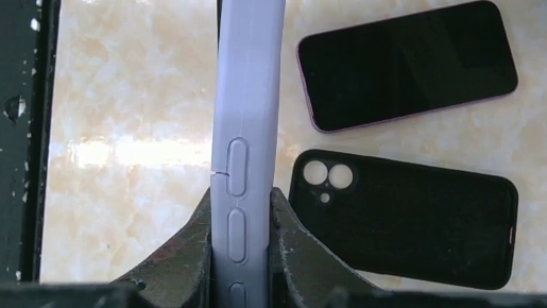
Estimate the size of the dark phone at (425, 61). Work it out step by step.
Real span: about 14.6 cm
Opposite edges: (304, 86), (507, 45)
Span in pixels = sqrt((507 - 304)^2 + (86 - 45)^2) = 207 px
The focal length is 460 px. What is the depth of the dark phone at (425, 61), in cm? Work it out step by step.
Distance = focal length * real span / span in pixels = 460 * 14.6 / 207 = 32.4 cm
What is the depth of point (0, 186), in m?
0.33
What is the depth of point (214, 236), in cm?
9.3
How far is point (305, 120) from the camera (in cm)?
32.8
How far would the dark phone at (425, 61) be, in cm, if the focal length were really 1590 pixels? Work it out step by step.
Distance = focal length * real span / span in pixels = 1590 * 14.6 / 207 = 112.1 cm
